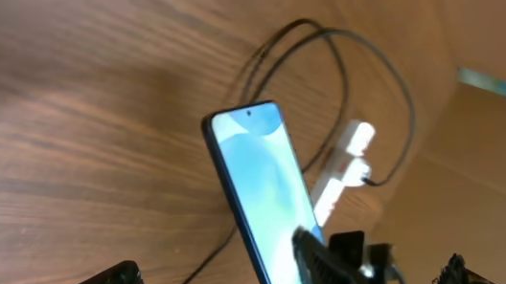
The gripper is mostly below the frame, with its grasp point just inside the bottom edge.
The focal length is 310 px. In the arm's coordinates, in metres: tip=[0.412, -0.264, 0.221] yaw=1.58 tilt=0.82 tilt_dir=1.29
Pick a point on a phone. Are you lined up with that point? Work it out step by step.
Phone: pixel (244, 130)
Where the gripper would land, going straight down: (68, 75)
Error right in the picture ≈ 0.058 m
Error up in the picture ≈ -0.016 m
Picture right, in the arm's axes = (cos(yaw), sin(yaw)) = (cos(1.58), sin(1.58)) = (-0.009, 1.000)
Picture up, in the arm's axes = (-sin(yaw), cos(yaw)) = (-1.000, -0.009)
Move = error right * picture right + error up * picture up = 0.058 * (-0.009, 1.000) + (-0.016) * (-1.000, -0.009) = (0.015, 0.058) m
New position = tip + move = (0.412, -0.264) + (0.015, 0.058) = (0.427, -0.206) m
Length of the move = sqrt(0.015^2 + 0.058^2) = 0.060 m
Lined up (within 0.02 m)? 0.060 >= 0.02, so no
